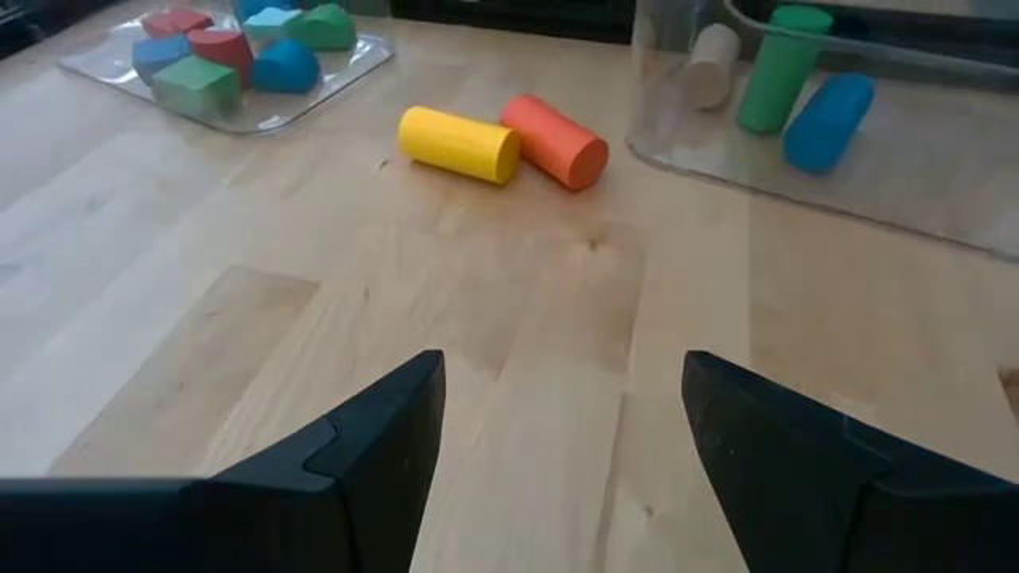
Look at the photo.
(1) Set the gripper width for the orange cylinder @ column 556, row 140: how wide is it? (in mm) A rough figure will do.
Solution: 30
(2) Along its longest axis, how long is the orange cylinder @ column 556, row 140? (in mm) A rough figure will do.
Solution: 66
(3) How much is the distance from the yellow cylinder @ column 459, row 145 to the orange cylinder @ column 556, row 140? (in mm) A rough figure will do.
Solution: 51
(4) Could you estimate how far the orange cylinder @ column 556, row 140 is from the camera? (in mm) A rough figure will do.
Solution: 267
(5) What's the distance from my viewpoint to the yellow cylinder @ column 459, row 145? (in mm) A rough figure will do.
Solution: 271
